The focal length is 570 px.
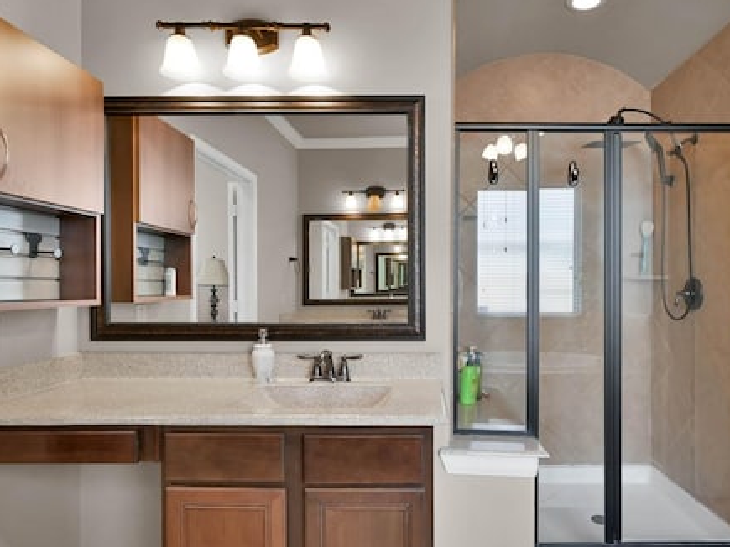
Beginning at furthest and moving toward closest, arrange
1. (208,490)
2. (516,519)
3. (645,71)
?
1. (645,71)
2. (516,519)
3. (208,490)

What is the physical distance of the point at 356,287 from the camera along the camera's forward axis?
2231 mm

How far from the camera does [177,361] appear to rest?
7.46 feet

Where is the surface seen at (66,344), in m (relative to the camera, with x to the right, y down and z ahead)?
(-1.10, 0.27, 2.26)

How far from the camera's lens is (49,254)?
2.11 m

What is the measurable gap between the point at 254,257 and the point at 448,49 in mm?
1095

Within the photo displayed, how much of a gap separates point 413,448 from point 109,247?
145 cm

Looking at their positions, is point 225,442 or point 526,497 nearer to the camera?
point 225,442

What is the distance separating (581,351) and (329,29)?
1676 mm

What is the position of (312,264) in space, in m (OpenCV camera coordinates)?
(-0.20, -0.03, 2.28)

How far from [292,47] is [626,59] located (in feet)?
6.08

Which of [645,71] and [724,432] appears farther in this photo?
[645,71]

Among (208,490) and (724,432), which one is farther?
(724,432)

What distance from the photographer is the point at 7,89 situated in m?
1.72

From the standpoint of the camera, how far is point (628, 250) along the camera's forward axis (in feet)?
7.77

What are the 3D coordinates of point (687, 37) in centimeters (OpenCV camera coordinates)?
(155, -114, 263)

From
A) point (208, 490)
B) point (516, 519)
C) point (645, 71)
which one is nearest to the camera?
point (208, 490)

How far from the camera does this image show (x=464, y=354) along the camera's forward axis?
2346mm

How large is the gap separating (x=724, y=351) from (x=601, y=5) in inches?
67.0

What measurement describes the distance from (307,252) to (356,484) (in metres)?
0.98

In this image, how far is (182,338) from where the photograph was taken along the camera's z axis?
7.48 ft

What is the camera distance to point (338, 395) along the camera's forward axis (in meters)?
2.08

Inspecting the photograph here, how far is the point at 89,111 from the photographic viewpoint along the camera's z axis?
2112 mm
